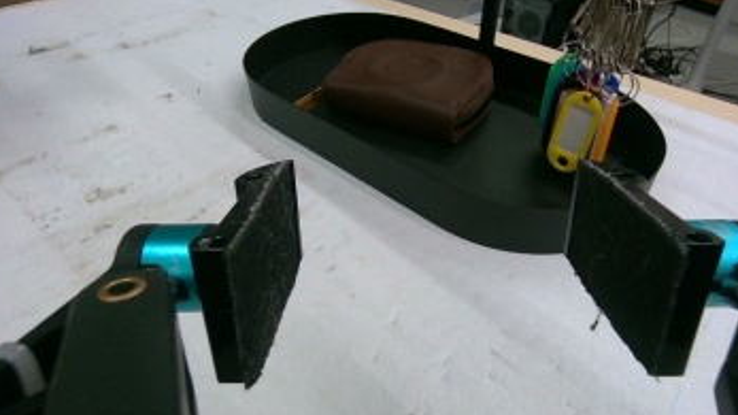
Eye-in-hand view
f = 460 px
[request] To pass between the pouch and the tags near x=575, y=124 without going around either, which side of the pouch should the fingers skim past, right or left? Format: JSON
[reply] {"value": "right"}
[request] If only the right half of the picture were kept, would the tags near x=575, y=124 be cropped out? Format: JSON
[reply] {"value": "no"}
